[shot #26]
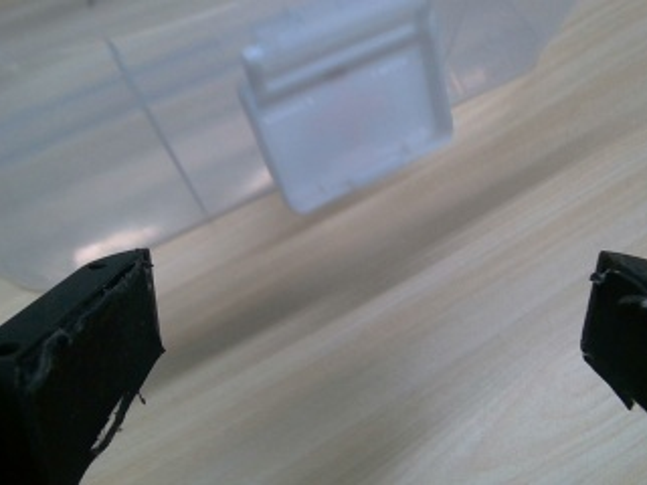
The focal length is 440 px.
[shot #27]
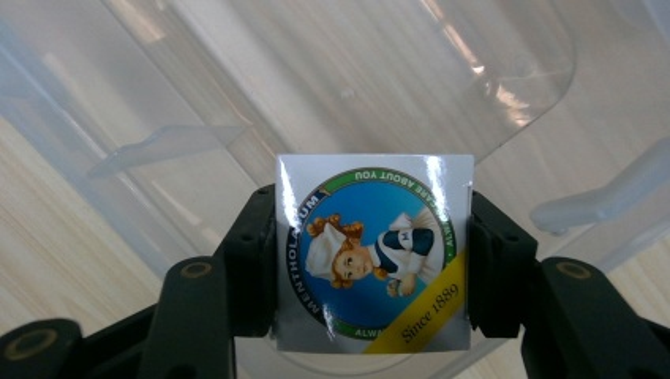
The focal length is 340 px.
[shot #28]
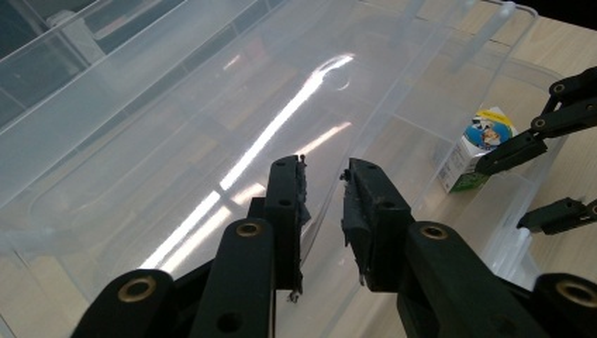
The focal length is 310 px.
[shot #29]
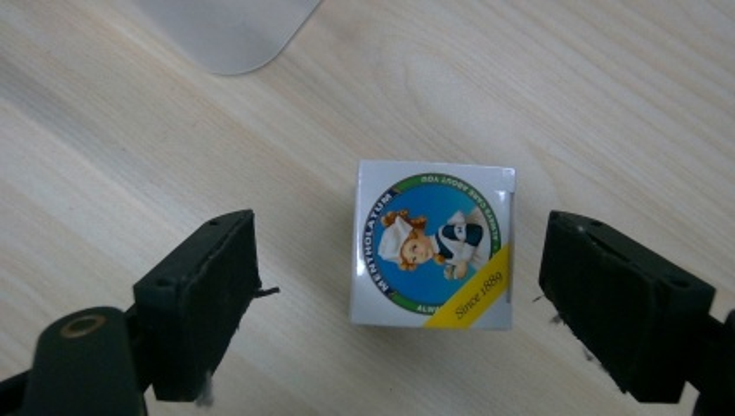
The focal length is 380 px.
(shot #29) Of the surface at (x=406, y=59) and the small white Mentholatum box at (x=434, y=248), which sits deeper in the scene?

the surface at (x=406, y=59)

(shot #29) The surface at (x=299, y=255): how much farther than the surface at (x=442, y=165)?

roughly 2.5 inches

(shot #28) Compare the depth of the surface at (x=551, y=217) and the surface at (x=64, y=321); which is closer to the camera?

the surface at (x=551, y=217)

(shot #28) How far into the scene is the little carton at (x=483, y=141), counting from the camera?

roughly 9.6 inches

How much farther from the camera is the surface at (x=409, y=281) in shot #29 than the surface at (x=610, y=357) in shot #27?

2.1 inches

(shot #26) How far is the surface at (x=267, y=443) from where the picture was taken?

roughly 6.9 inches

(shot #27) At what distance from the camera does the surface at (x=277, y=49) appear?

roughly 6.8 inches

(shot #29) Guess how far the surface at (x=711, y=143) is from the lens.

roughly 6.9 inches

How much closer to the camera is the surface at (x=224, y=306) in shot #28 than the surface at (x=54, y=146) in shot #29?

4.3 inches

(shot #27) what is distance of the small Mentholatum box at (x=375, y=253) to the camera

roughly 3.2 inches

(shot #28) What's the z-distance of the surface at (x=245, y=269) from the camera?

roughly 2.4 inches

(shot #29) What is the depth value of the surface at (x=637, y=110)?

roughly 6.9 inches

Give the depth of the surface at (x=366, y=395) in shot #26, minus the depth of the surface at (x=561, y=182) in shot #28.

-4.1 inches

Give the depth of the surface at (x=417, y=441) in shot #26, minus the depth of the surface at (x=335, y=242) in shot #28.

-4.2 inches

